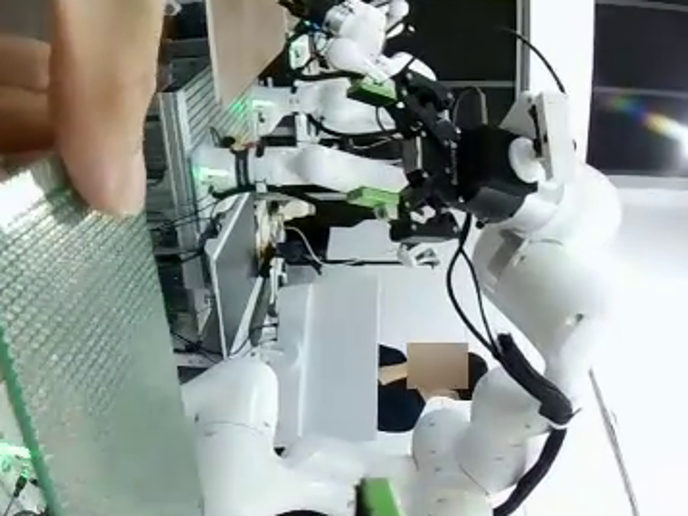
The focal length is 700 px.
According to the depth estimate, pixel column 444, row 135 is two feet from the camera.
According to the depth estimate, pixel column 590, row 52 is eighteen feet from the camera.
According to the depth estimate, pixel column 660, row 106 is nineteen feet from the camera.
